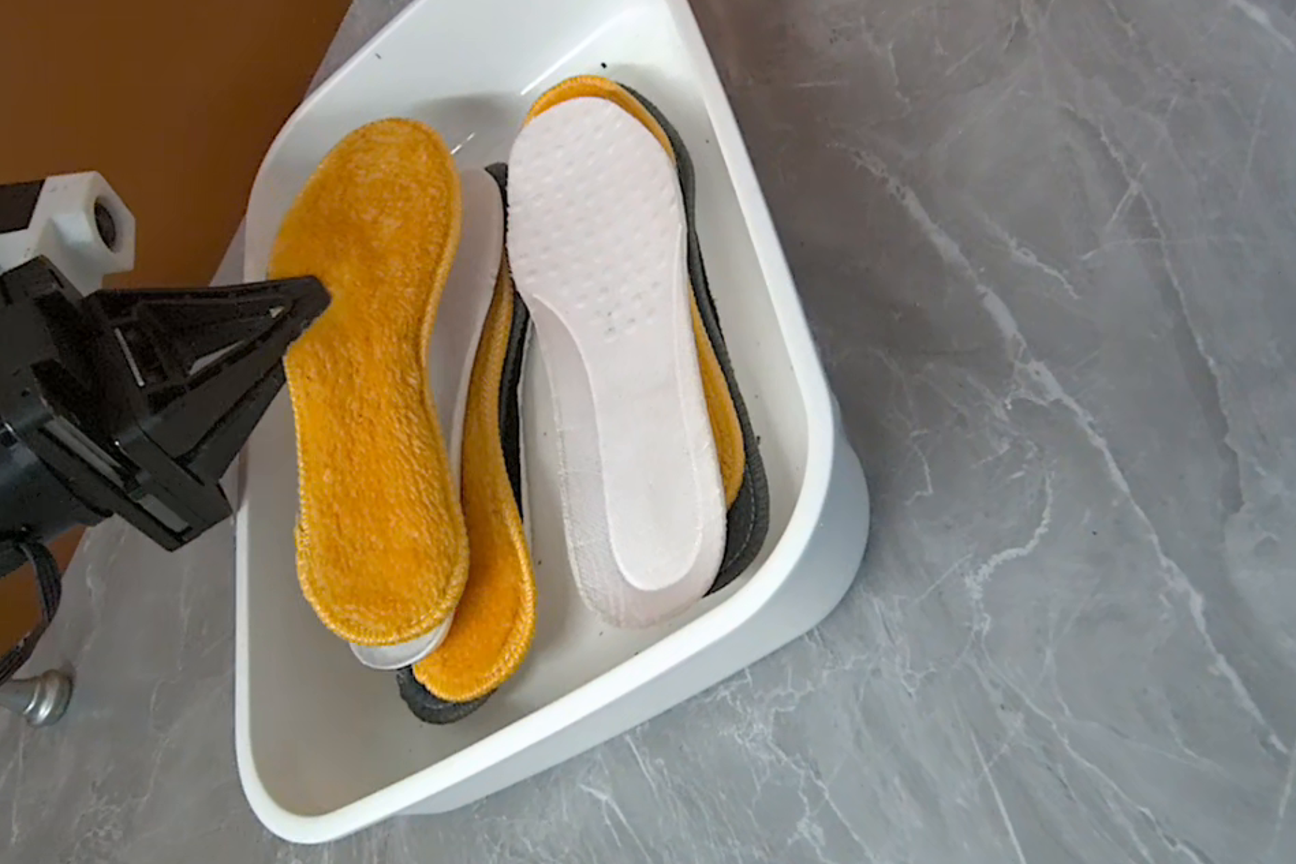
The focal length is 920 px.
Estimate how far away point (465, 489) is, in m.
0.369
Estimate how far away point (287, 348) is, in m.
0.369
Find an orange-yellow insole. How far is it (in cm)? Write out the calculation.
Pixel: (376, 217)
Endpoints: (363, 128), (373, 646)
Size in the image = √((373 − 363)² + (646 − 128)²) = 518 px
Actual size ≈ 21.8 cm
Depth = focal length × actual size / size in the image = 920 × 21.8 / 518 = 38.7 cm
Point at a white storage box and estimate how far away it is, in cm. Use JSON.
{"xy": [557, 2], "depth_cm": 45.9}
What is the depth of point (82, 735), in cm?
51.9
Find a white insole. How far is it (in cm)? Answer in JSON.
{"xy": [594, 195], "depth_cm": 39.0}
